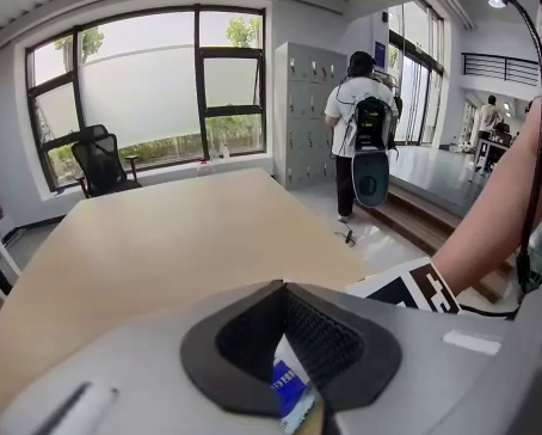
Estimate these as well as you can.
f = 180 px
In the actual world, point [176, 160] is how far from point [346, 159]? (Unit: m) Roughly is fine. I get 2.57 m.
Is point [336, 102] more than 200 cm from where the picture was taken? no
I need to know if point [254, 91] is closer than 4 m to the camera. yes
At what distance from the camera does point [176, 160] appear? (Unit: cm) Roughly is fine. Point [176, 160] sits about 269 cm away.
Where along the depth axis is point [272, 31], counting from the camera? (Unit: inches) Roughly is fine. 72 in or so.
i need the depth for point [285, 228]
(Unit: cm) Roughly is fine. Around 51 cm.
